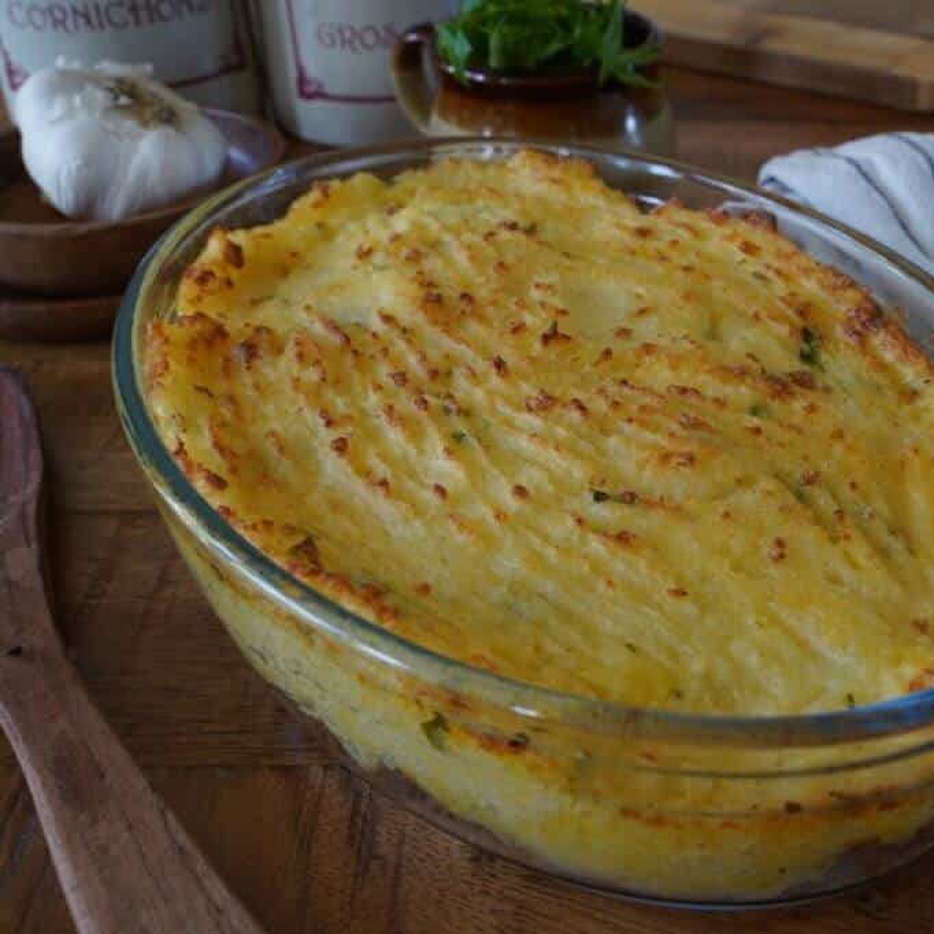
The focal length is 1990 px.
How long is the brown ceramic pot near (532,100) please? Answer in a sentence. Answer: That's around 10.0 cm.
From where this photo was taken, how far away is the golden crust near (595,441)? Answer in a sentence. Answer: It's 54.4 cm away.
Depth estimate for the oval glass baking dish near (611,751), please. Tell me briefly. Answer: Looks like 45.3 cm.
